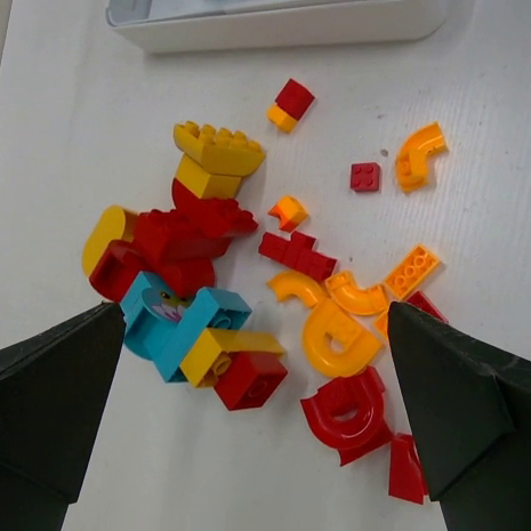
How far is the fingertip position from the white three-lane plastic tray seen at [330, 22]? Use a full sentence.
Right now, the white three-lane plastic tray is 8.4 in from the gripper tips.
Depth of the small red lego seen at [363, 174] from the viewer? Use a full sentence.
The small red lego seen at [363, 174] is at a depth of 10.9 in.
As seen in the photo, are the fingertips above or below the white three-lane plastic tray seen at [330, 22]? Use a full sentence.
The fingertips appear below the white three-lane plastic tray seen at [330, 22] in the photo.
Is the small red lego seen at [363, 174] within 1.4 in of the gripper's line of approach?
nope
